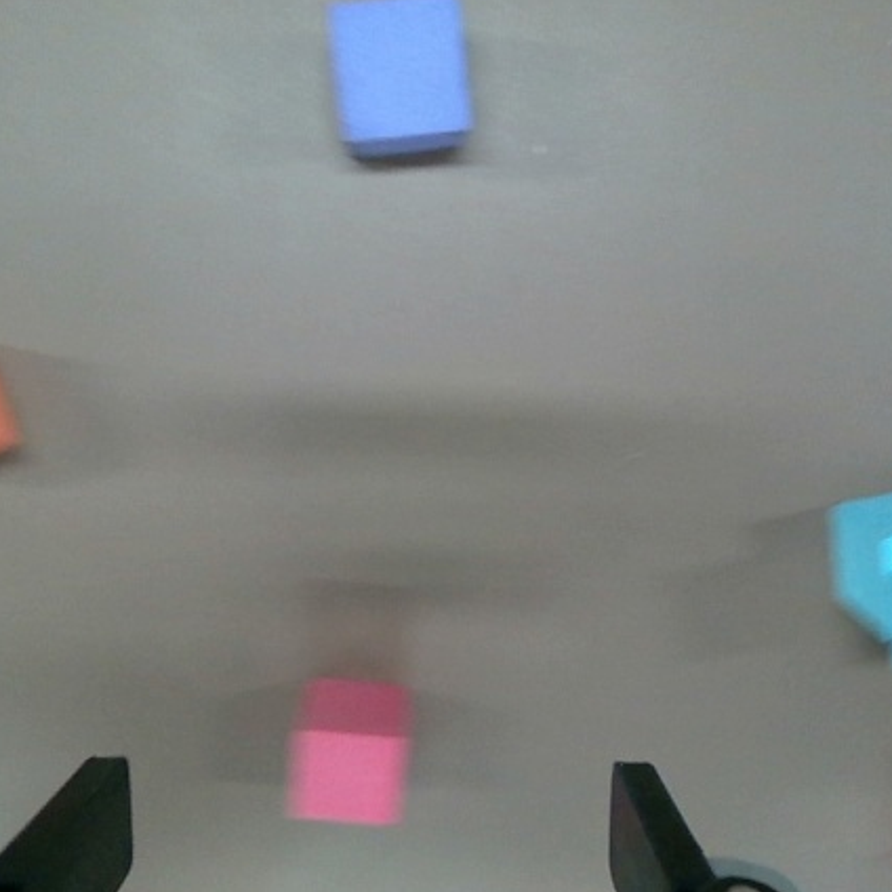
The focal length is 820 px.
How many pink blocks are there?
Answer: Just one
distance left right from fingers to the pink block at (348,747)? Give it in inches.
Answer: left by 1.3
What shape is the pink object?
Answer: The pink object is shaped like a cube.
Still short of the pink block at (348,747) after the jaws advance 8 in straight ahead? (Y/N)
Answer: Y.
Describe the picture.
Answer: Brightly coloured objects, including a pink block and a blue block, sit spread out on a plain grey surface, with two dark gripper fingers at the bottom edge.
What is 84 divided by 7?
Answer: It's 12
